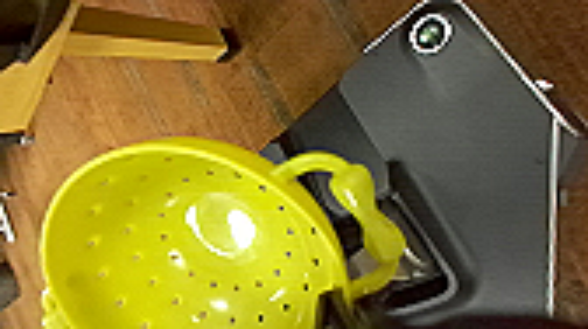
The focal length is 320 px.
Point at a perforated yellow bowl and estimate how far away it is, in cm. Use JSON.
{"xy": [190, 243], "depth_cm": 16.4}
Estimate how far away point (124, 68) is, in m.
1.445
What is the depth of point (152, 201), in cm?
15.3
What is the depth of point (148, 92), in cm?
138.0
